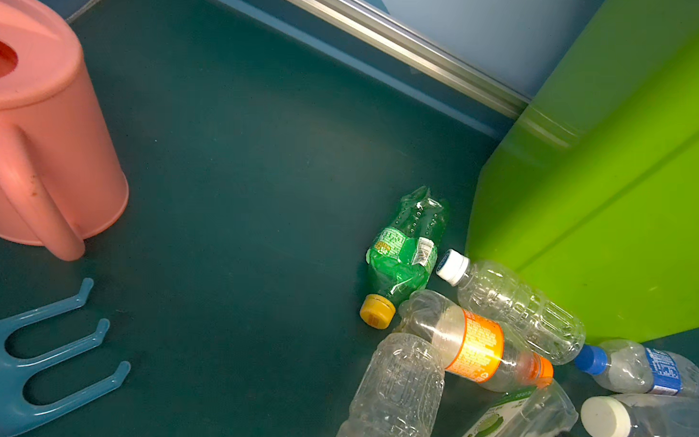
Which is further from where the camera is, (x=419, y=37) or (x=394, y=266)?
(x=419, y=37)

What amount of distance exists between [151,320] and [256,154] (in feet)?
0.611

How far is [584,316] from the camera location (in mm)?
338

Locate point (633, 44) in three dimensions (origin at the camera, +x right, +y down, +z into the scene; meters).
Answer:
(0.227, -0.128, 0.257)

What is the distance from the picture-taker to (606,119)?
241mm

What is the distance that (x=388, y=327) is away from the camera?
302mm

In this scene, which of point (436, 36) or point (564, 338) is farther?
point (436, 36)

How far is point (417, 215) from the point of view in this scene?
1.111 feet

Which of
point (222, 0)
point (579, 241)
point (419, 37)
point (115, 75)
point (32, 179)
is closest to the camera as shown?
point (32, 179)

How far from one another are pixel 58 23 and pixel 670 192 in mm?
415

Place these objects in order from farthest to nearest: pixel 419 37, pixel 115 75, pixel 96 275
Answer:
pixel 419 37
pixel 115 75
pixel 96 275

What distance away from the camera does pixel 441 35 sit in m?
0.487

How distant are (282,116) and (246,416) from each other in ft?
1.014

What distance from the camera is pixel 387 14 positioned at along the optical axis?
0.457 m

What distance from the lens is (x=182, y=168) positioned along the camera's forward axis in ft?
1.088

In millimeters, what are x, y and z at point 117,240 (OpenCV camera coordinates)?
(-183, 19, 275)

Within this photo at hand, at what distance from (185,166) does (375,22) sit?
0.288 meters

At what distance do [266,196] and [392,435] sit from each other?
0.240 metres

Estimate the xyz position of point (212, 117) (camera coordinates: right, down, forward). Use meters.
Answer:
(-0.145, -0.097, 0.380)

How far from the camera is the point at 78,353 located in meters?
0.223

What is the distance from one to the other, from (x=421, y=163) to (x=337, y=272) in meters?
0.217

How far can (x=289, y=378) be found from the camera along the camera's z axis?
0.250 metres

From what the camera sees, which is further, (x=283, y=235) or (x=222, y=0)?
(x=222, y=0)
